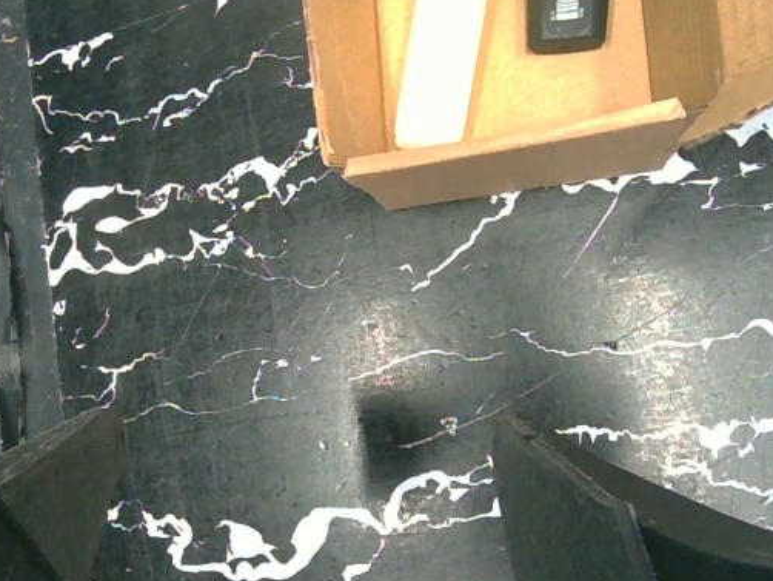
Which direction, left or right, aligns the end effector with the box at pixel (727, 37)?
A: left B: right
B
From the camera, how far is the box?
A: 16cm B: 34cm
A
